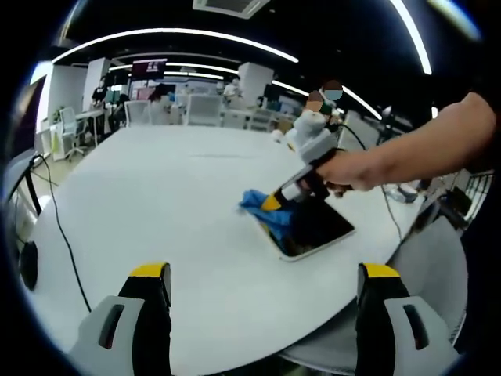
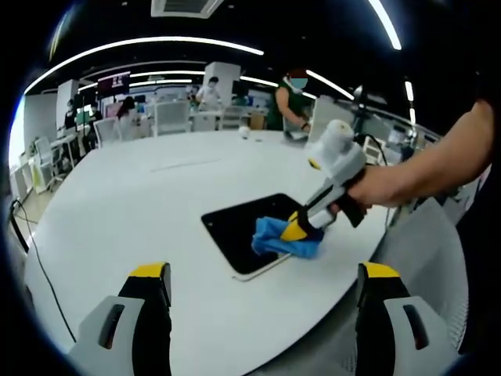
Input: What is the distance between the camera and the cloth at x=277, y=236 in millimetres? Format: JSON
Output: {"estimate_mm": 272}
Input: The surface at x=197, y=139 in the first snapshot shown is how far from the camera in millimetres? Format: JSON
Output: {"estimate_mm": 729}
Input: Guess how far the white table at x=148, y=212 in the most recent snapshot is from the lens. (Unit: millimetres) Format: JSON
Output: {"estimate_mm": 301}
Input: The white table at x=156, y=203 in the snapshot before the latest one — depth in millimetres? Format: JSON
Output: {"estimate_mm": 288}
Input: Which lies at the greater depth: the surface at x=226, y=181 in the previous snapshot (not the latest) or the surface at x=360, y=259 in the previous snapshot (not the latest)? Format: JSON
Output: {"estimate": "surface at x=226, y=181 in the previous snapshot (not the latest)"}
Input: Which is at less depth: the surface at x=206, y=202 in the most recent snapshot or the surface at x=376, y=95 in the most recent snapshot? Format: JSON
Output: {"estimate": "surface at x=206, y=202 in the most recent snapshot"}
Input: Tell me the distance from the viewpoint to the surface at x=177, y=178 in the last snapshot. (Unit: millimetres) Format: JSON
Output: {"estimate_mm": 442}
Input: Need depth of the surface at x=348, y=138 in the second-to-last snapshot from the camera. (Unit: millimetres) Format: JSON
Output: {"estimate_mm": 1212}
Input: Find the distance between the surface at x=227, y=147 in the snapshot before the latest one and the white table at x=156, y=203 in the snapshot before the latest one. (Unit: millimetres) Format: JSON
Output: {"estimate_mm": 468}
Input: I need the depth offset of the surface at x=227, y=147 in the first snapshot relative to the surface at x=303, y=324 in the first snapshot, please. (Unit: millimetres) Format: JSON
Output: {"estimate_mm": 542}
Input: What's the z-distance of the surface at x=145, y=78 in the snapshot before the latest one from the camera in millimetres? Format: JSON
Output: {"estimate_mm": 1711}
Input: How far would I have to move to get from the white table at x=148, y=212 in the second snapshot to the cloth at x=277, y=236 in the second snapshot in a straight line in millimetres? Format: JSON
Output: {"estimate_mm": 271}
